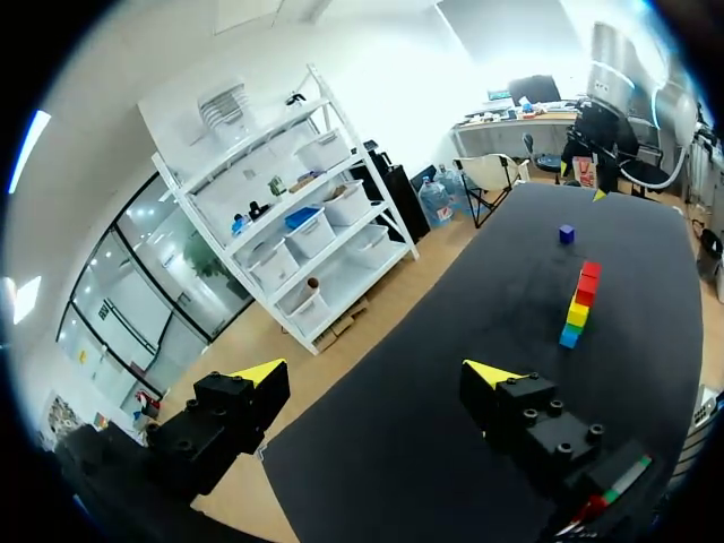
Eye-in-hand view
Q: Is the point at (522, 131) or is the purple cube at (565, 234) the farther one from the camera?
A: the point at (522, 131)
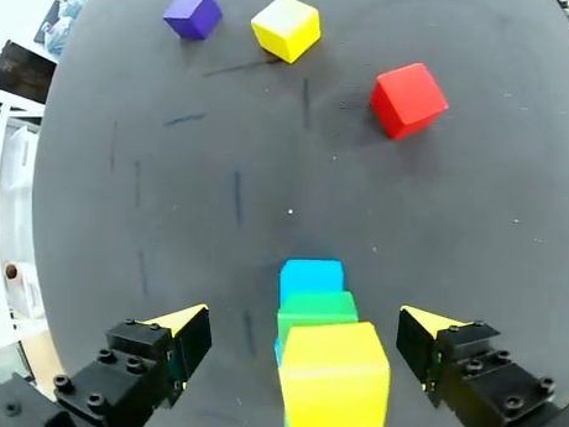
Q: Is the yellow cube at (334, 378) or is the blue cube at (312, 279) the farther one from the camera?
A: the blue cube
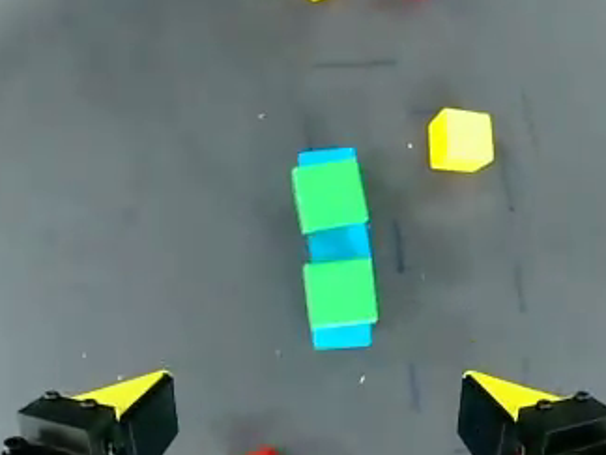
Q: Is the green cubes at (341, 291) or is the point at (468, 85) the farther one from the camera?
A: the point at (468, 85)
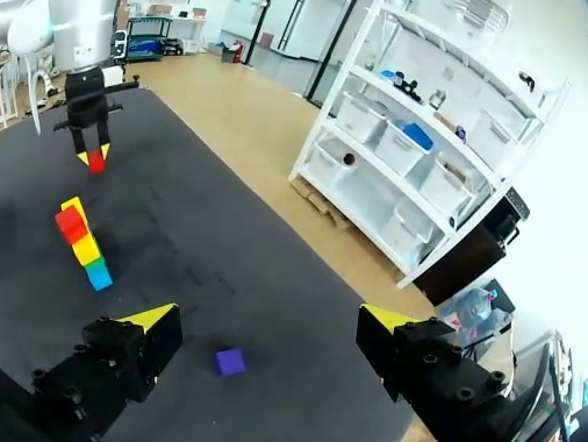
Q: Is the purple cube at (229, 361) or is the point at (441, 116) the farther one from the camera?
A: the point at (441, 116)
